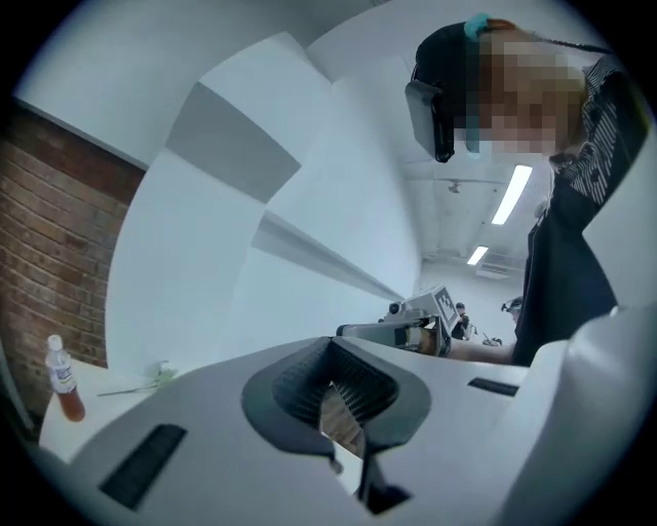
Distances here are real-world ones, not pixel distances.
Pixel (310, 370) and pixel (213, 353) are 456 mm apart.
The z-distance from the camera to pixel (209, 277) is 343 mm.
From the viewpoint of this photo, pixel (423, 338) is 176 mm away.
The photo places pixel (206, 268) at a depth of 335 mm.
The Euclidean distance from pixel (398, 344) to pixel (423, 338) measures 43 mm.
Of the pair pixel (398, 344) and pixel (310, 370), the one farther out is pixel (398, 344).
